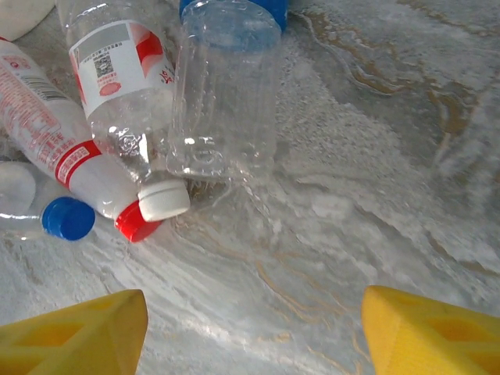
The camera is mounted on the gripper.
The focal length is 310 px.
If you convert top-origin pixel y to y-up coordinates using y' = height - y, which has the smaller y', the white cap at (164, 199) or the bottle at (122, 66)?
The white cap
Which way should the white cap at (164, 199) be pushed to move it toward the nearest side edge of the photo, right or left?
Left
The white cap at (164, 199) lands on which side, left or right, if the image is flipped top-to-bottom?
Left
